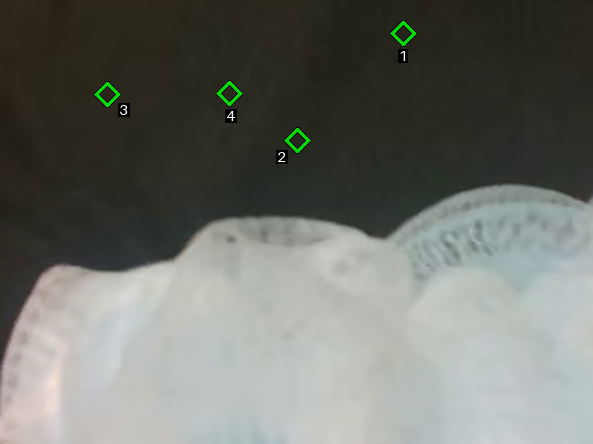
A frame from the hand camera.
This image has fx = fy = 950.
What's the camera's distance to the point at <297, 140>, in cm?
Approximately 20.1 cm.
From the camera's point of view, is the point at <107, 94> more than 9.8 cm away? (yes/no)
yes
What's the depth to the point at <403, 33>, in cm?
20.0 cm or so.
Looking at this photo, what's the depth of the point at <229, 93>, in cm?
Its depth is about 20.1 cm.
